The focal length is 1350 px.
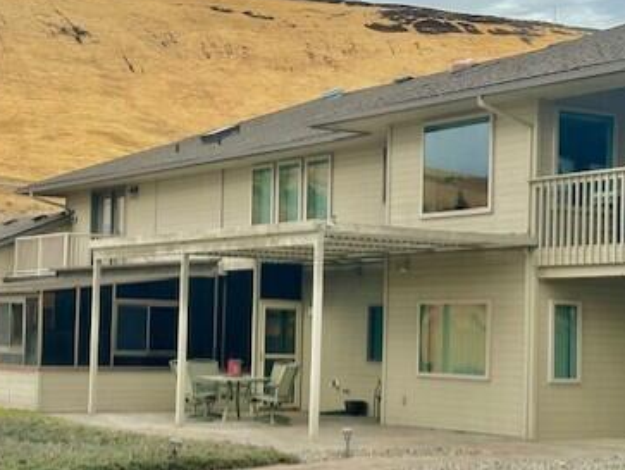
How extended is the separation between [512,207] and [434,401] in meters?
3.23

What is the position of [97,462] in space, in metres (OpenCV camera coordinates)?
(-2.18, 2.30, 13.65)

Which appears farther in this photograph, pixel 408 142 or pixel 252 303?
pixel 252 303

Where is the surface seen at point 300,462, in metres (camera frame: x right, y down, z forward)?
(-0.13, 2.53, 14.98)

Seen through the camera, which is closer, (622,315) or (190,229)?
(622,315)

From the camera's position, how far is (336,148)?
23.4 meters

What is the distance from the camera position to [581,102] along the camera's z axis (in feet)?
62.4

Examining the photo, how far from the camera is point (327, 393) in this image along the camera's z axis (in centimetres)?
2367

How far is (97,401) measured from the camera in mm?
23245

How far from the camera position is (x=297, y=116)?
2796 centimetres

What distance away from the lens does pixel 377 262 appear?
2228 cm

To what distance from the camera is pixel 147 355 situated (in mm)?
24070

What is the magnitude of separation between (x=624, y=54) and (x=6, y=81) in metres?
65.5

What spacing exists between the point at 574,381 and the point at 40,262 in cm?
1555

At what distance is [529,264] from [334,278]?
223 inches

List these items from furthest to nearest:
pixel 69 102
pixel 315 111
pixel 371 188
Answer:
pixel 69 102 → pixel 315 111 → pixel 371 188

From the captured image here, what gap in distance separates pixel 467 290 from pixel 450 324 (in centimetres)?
68

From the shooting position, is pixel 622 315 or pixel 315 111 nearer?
pixel 622 315

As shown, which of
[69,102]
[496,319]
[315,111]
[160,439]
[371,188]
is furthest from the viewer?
[69,102]

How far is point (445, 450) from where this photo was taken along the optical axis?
53.4 ft

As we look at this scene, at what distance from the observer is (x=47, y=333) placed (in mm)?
23298

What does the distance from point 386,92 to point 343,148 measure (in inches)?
69.2

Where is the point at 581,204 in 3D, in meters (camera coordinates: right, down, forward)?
(3.62, -0.42, 18.22)
